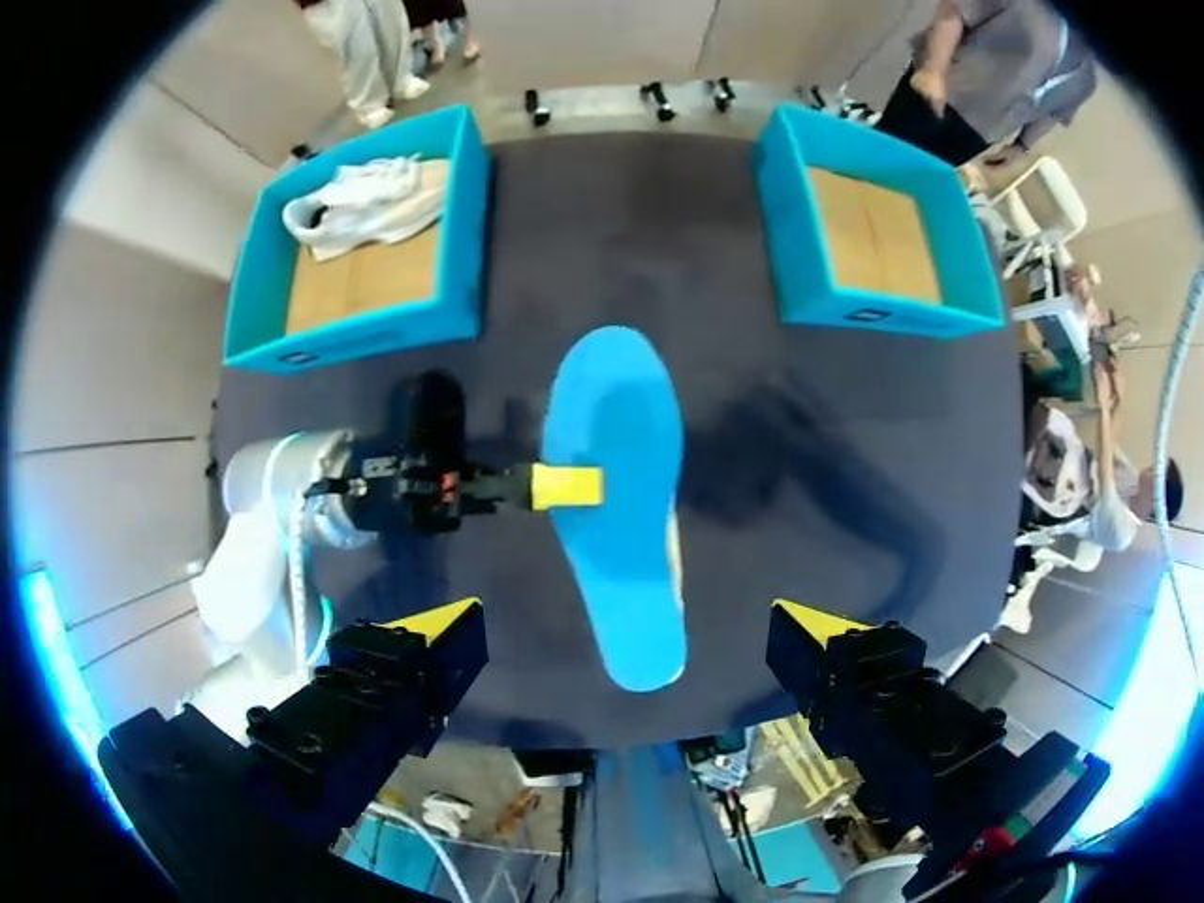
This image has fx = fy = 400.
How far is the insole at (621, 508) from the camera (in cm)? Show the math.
Physical span ≈ 7.5 cm
Edges: (551, 510), (675, 508)
Span in the image = √((675 - 551)² + (510 - 508)²) = 124 px
Distance = focal length × physical span / span in the image = 400 × 7.5 / 124 = 24.2 cm
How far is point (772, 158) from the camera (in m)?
0.403
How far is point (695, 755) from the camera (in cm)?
102.5
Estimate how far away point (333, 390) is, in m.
0.460
